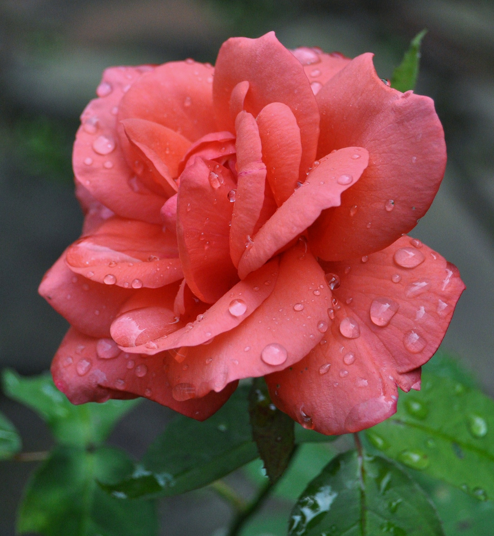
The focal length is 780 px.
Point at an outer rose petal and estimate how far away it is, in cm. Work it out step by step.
Position in the image: (389, 161)
Edge pixels: (370, 55), (372, 251)
Apparent size = sqrt((372 - 370)^2 + (251 - 55)^2) = 196 px
True size ≈ 4.0 cm
Depth = focal length * true size / apparent size = 780 * 4.0 / 196 = 15.9 cm
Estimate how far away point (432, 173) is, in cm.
15.3
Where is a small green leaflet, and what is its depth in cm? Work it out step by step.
Position in the image: (270, 431)
Edge pixels: (256, 378), (281, 475)
Apparent size = sqrt((281 - 256)^2 + (475 - 378)^2) = 100 px
True size ≈ 2.3 cm
Depth = focal length * true size / apparent size = 780 * 2.3 / 100 = 17.9 cm
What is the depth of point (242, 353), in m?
0.151
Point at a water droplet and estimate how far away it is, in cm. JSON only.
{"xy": [408, 257], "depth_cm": 16.5}
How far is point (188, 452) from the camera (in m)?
0.209
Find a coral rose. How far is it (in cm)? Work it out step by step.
Position in the image: (252, 238)
Edge pixels: (42, 280), (433, 196)
Apparent size = sqrt((433 - 42)^2 + (280 - 196)^2) = 400 px
True size ≈ 8.4 cm
Depth = focal length * true size / apparent size = 780 * 8.4 / 400 = 16.4 cm
